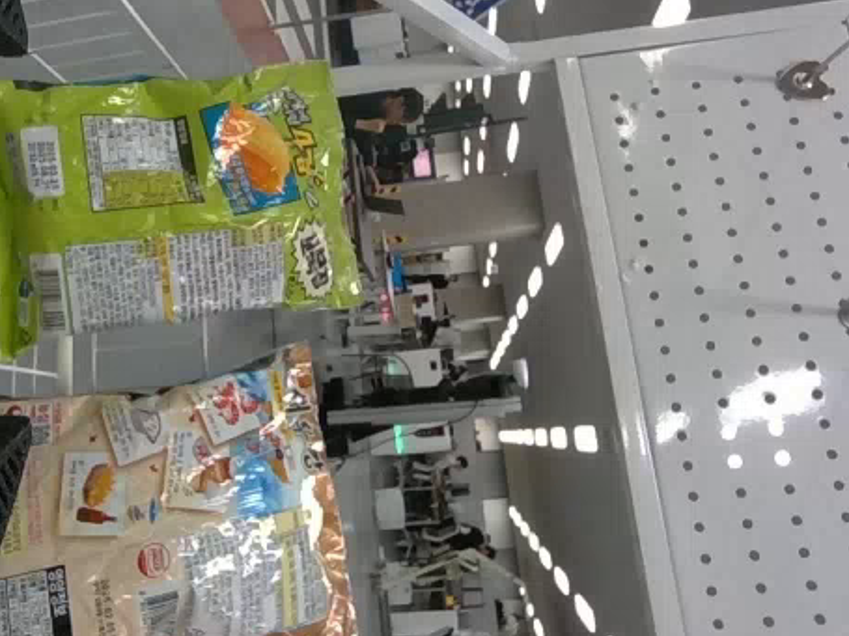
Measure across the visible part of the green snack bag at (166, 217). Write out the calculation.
True span ~ 14.4 cm
Endpoints: (150, 82), (179, 318)
Span in pixels = sqrt((179 - 150)**2 + (318 - 82)**2) = 238 px
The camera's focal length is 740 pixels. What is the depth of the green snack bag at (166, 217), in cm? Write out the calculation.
Depth = focal length * true span / span in pixels = 740 * 14.4 / 238 = 44.8 cm
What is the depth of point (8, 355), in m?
0.419
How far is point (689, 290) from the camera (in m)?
0.425
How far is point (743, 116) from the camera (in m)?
0.445
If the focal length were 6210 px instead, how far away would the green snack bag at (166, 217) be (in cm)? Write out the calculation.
Depth = focal length * true span / span in pixels = 6210 * 14.4 / 238 = 375.7 cm
